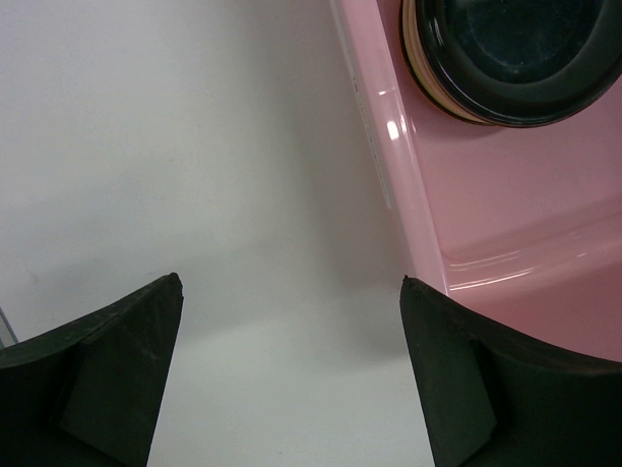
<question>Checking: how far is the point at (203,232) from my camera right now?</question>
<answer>12.9 inches</answer>
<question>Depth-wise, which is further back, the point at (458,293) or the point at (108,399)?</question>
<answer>the point at (458,293)</answer>
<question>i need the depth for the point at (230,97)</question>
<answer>12.2 inches</answer>
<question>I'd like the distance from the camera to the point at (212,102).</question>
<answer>12.2 inches</answer>
